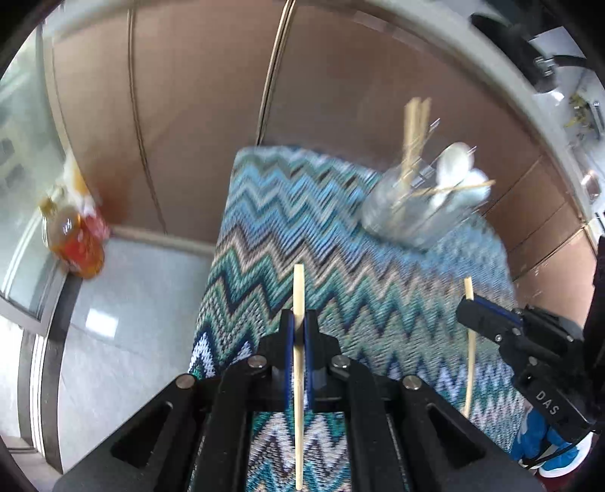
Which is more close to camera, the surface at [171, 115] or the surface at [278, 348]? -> Going with the surface at [278, 348].
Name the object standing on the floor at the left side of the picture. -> It is a bottle of amber-orange liquid.
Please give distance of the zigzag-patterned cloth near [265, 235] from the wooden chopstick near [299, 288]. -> Best guess: 16.3 centimetres.
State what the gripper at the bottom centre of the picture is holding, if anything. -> It is holding a thin, pale wooden stick that looks like a chopstick.
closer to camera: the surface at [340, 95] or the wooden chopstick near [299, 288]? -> The wooden chopstick near [299, 288], by the look of it.
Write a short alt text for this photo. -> A robot's wrist view shows a zigzag-patterned surface with a clear container of utensils and robot grippers in a room with brown panels.
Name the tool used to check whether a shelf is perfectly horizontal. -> A spirit level
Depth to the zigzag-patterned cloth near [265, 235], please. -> 27.6 centimetres.
